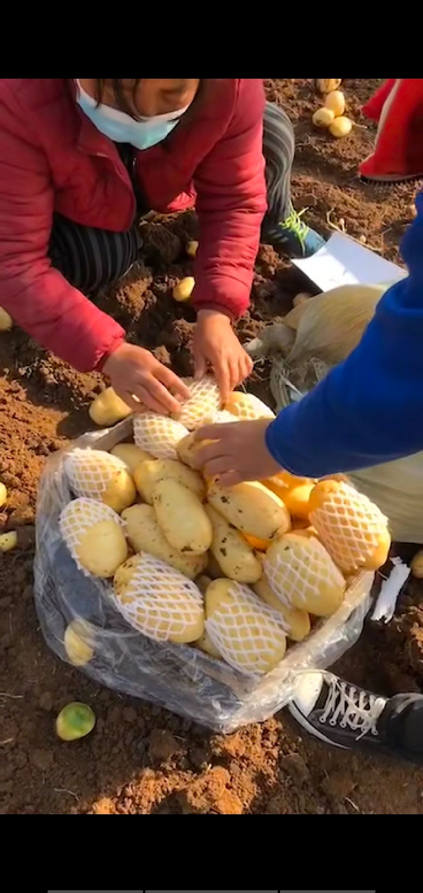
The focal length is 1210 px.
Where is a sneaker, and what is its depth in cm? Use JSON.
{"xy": [337, 711], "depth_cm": 189.0}
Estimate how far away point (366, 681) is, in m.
1.985
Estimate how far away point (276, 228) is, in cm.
238.5
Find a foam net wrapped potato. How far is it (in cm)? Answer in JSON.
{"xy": [159, 600], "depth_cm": 157.9}
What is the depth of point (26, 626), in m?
1.904
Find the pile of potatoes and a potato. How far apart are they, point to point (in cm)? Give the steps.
Pile of potatoes: at (212, 539), depth ≈ 164.0 cm
Potato: at (244, 628), depth ≈ 157.7 cm
Difference in the image plane ≈ 11.8 cm
Depth difference = 164.0 − 157.7 = 6.3 cm
Distance = √(difference in the image plane² + depth difference²) = √(11.8² + 6.3²) = 13.4 cm
